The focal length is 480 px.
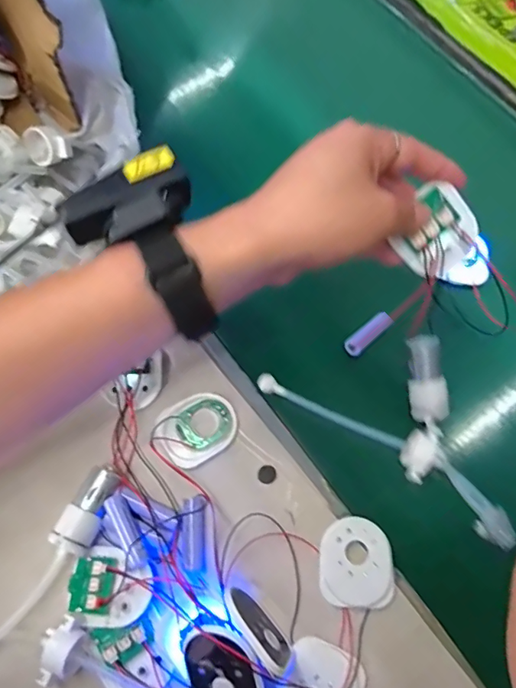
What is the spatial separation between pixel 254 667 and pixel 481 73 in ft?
2.010

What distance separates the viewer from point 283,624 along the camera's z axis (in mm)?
299

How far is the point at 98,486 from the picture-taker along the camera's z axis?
0.317 metres

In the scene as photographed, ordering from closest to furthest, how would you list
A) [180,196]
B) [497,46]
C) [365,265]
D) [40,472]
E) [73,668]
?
[180,196] < [73,668] < [40,472] < [365,265] < [497,46]

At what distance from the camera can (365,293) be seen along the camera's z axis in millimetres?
415

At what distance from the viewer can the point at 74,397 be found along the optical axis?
27.0cm

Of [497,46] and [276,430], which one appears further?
[497,46]

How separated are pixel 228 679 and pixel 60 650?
10.3 cm

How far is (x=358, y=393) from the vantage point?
42.7 cm

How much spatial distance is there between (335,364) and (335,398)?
31mm

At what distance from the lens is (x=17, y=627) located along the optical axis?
0.294 meters

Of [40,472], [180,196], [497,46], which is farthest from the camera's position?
[497,46]

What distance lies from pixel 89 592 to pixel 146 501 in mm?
67

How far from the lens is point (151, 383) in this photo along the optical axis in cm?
36.3

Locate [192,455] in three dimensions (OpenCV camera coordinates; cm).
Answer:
(-4.8, 8.3, 34.4)

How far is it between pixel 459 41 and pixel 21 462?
62.2 centimetres

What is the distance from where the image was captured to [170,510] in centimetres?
32.1

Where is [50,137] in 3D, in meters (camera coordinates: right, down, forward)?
(-0.163, -0.159, 0.390)

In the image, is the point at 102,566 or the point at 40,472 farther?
the point at 40,472

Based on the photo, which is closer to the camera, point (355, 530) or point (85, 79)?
point (355, 530)

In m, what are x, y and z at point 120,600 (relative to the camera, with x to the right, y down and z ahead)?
(-0.089, 0.166, 0.291)

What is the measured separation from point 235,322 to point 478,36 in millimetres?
447

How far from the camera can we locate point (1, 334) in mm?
232
